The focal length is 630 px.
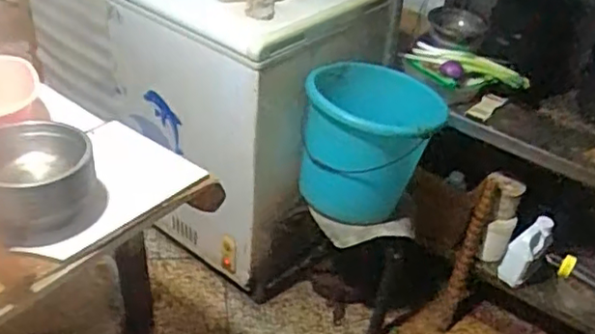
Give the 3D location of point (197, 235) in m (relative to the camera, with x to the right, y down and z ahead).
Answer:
(-0.303, 0.206, 1.915)

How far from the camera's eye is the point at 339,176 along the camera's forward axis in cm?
157.0

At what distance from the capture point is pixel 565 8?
154.9cm

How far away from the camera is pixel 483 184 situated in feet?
5.758

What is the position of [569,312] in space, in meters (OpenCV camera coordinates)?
(0.750, 0.401, 1.746)

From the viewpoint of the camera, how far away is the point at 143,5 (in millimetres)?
1696

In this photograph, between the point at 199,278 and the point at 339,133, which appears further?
the point at 199,278

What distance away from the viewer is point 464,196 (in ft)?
5.874

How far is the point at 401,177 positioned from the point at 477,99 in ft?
1.107

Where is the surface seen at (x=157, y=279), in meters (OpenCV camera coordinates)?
(-0.424, 0.342, 1.921)

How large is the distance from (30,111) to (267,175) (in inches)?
28.16

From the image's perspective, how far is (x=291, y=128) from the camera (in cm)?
166.3

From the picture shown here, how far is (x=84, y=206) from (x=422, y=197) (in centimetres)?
105.0

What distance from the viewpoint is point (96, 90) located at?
6.210 feet

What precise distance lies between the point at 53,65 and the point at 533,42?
4.968 ft

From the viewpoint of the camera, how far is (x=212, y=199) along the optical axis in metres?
1.196

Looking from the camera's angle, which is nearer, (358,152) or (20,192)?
(20,192)

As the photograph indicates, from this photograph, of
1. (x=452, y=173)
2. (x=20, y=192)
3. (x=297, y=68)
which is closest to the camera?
(x=20, y=192)

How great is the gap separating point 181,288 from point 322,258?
17.22 inches

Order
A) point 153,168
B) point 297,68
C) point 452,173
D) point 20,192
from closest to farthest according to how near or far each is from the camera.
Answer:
point 20,192 → point 153,168 → point 297,68 → point 452,173

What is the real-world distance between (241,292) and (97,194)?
3.264 feet

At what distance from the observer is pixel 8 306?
0.884 meters

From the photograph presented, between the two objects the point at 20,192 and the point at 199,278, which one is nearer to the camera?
the point at 20,192
